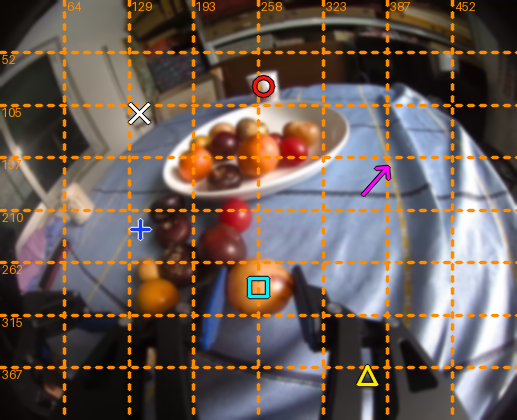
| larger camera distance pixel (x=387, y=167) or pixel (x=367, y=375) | Pixel (x=387, y=167) |
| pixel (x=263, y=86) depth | 36.7 centimeters |
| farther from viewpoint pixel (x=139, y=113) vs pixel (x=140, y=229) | Pixel (x=139, y=113) |
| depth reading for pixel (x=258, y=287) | 10.4 centimeters |
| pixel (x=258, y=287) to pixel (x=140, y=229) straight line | 20.3 centimeters |
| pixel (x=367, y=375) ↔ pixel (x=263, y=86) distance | 48.8 centimeters |
